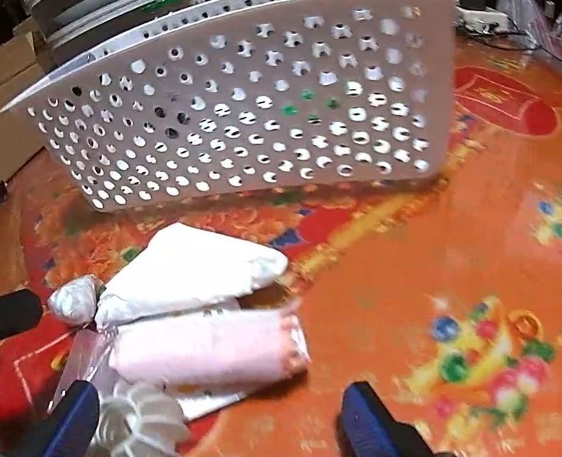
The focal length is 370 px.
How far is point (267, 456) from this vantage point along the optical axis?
125 mm

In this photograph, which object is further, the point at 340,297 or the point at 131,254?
the point at 131,254

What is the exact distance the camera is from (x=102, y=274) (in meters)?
0.231

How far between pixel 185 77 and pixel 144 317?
12.8 cm

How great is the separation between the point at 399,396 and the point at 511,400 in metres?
0.051

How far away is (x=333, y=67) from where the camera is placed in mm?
169

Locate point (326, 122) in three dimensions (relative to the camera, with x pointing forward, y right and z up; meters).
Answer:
(0.194, 0.026, 0.057)

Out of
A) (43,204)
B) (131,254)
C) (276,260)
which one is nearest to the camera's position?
(276,260)

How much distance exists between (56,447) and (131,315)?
10.9 cm

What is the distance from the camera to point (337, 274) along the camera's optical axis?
189mm

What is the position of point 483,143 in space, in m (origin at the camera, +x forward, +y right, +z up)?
(0.254, 0.159, 0.070)

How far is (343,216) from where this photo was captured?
221 millimetres

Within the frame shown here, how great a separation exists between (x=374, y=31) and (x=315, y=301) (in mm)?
134

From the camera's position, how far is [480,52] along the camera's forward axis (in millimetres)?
424

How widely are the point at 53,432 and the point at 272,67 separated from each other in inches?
6.86

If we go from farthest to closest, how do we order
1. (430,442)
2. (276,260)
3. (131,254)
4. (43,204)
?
(43,204), (131,254), (276,260), (430,442)

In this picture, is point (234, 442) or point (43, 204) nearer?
point (234, 442)

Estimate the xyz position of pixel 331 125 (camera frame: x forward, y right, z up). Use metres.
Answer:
(0.194, 0.028, 0.056)

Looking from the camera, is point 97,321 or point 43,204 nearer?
point 97,321

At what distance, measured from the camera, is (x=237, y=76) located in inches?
6.96

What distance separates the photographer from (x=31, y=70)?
0.480 meters

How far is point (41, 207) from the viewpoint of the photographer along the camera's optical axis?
0.345 metres

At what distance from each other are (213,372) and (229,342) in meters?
0.013
